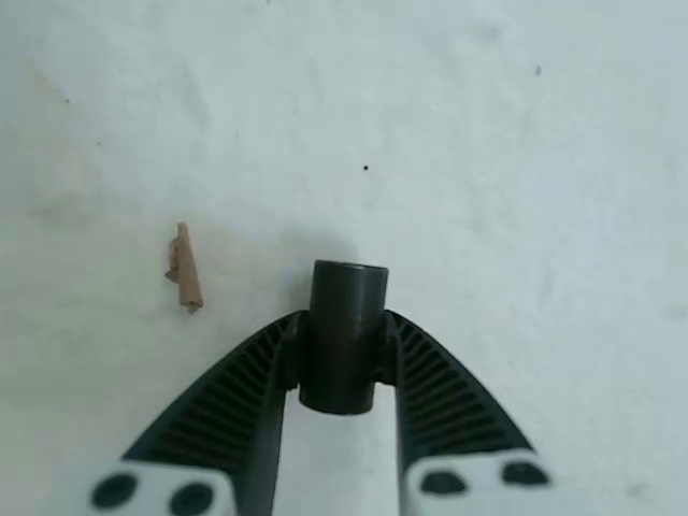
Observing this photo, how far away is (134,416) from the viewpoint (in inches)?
5.00

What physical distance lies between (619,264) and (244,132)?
10.7 cm

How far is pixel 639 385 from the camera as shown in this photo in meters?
0.141

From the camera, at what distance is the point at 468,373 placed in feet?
0.334

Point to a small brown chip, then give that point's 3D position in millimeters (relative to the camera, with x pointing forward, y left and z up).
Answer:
(184, 269), at (121, 43, -3)

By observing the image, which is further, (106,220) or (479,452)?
(106,220)

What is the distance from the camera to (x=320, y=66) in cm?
11.9

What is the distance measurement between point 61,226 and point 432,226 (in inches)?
3.63

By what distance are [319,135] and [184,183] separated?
0.116ft

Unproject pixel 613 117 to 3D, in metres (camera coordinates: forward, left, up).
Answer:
(0.128, -0.068, 0.037)

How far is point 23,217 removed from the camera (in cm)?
11.7

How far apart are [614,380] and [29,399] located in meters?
0.158

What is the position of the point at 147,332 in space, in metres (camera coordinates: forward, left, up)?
(0.124, 0.053, -0.019)

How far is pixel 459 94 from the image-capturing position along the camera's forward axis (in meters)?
0.123

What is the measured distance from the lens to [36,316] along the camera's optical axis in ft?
0.395

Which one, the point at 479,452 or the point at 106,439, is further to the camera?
the point at 106,439

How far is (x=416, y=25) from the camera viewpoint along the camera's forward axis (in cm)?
12.0

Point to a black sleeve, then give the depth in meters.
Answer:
(346, 323), 0.114 meters

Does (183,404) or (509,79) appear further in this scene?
(509,79)
